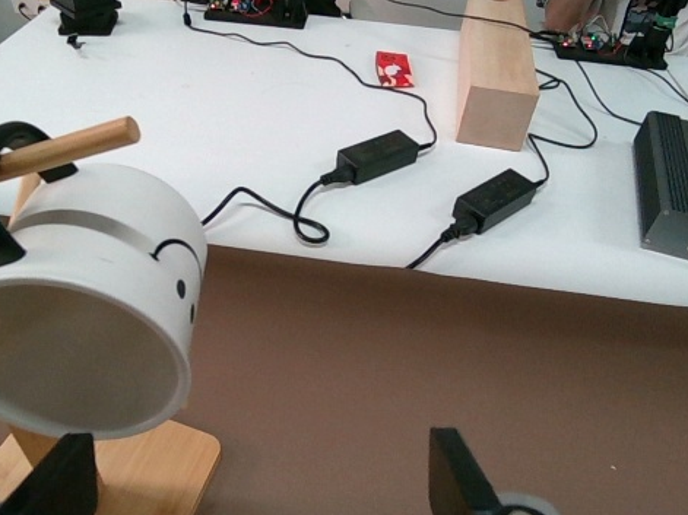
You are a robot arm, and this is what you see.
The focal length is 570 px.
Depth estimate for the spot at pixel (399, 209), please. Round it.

Around 71 cm.

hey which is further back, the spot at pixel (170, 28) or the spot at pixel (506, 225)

The spot at pixel (170, 28).

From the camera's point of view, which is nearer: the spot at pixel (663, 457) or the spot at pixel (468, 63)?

The spot at pixel (663, 457).

